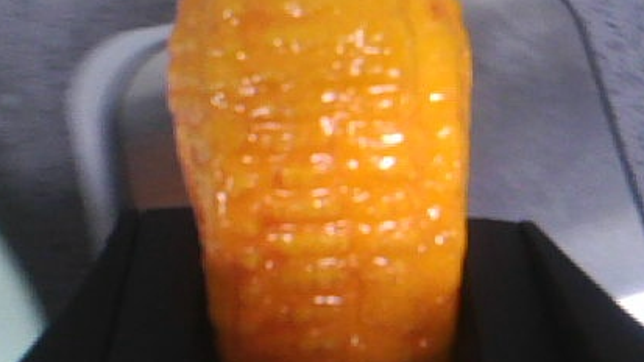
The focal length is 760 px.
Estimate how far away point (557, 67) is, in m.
0.216
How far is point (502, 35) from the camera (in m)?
0.213
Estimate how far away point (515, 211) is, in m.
0.201
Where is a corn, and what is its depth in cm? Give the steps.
Pixel: (318, 72)
Edge pixels: (195, 209), (465, 209)
Span in pixels = 465 - 195 = 270 px
Real span: about 3.5 cm
Depth = focal length * real span / span in pixels = 760 * 3.5 / 270 = 9.9 cm
